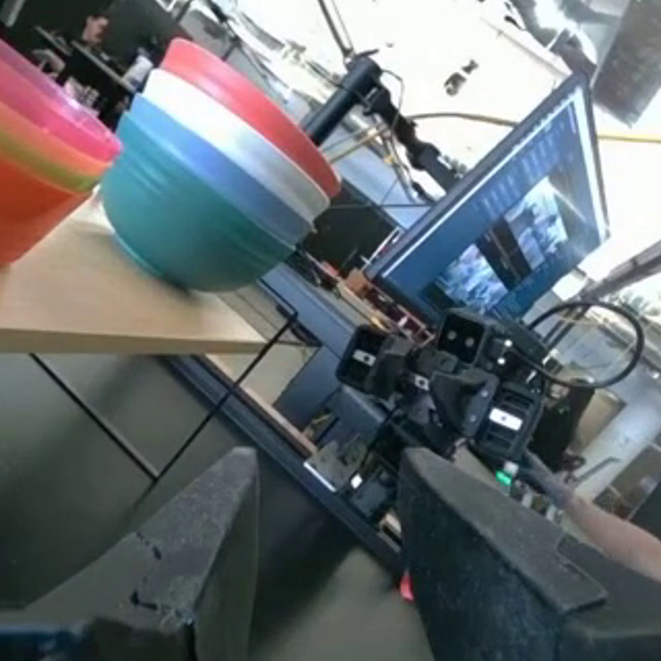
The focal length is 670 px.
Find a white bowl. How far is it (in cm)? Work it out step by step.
Position in the image: (178, 98)
Opposite edges: (151, 76), (326, 208)
Apparent span = √((326 − 151)² + (208 − 76)²) = 219 px
Physical span ≈ 13.7 cm
Distance from the camera = focal length × physical span ÷ apparent span = 670 × 13.7 ÷ 219 = 41.9 cm
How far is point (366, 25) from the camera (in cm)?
407.0
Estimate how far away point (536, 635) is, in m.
0.062
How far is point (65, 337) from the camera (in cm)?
26.5
